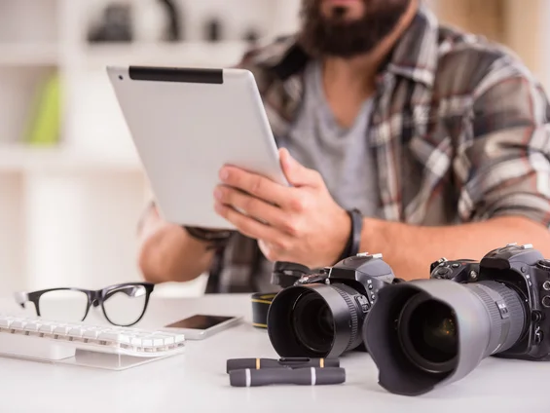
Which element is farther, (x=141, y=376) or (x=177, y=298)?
(x=177, y=298)

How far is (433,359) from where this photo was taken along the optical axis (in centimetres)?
69

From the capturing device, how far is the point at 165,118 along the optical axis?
1111 mm

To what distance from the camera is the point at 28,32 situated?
307 cm

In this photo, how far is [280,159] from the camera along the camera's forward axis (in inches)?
41.7

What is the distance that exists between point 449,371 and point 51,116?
255 centimetres

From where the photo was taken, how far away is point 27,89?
310 cm

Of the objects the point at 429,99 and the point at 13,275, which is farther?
the point at 13,275

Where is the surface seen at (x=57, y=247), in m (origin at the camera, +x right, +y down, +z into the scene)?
(-0.86, 0.16, 3.03)

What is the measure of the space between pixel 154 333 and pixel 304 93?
101cm

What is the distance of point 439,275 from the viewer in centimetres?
78

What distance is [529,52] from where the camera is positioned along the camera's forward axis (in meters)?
2.52

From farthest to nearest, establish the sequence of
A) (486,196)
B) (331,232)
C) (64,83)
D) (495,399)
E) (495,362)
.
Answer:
(64,83)
(486,196)
(331,232)
(495,362)
(495,399)

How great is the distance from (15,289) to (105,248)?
412mm

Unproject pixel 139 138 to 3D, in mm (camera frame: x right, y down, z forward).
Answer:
(-212, -106, 1202)

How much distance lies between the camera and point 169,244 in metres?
1.53

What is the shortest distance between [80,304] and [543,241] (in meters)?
0.75

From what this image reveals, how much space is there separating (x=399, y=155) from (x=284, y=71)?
1.14 ft

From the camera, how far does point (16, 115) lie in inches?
122

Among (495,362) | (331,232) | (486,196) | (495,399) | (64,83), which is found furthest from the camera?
(64,83)

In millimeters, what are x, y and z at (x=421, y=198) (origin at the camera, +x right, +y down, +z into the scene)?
(300, -17, 1574)

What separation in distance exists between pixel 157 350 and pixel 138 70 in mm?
433

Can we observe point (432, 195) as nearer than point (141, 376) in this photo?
No
